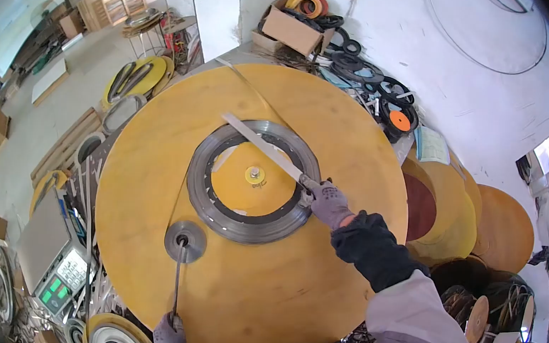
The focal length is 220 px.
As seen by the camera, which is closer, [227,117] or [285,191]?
[285,191]

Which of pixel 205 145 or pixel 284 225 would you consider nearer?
pixel 284 225

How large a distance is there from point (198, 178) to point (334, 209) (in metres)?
0.348

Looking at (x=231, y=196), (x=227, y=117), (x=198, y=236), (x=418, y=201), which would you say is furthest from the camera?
(x=418, y=201)

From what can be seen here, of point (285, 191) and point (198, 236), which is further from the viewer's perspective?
point (285, 191)

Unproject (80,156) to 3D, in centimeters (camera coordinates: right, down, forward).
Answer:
(-141.7, -15.4, 114.0)

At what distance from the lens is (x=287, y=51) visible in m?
0.930

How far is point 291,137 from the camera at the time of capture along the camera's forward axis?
628 mm

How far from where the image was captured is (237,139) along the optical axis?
619 millimetres

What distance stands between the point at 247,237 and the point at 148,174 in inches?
13.31

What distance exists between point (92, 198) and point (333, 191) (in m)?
0.766

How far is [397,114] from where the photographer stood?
0.706 m

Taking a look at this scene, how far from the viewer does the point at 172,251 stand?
0.468m

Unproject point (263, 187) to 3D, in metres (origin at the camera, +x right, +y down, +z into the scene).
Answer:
(-0.027, 0.042, 0.561)

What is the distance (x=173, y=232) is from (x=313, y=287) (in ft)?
1.193

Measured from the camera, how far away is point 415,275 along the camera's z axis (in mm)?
280

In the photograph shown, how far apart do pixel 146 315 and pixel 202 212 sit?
12.77 inches

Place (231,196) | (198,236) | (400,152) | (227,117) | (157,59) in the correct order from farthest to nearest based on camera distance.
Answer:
(157,59), (400,152), (227,117), (231,196), (198,236)

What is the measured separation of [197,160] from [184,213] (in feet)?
0.487

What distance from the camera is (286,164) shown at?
0.578 meters

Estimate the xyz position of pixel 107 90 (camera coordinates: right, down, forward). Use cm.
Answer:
(-168.3, -89.6, 165.3)

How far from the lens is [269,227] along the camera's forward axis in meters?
0.523

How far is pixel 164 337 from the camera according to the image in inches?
11.97
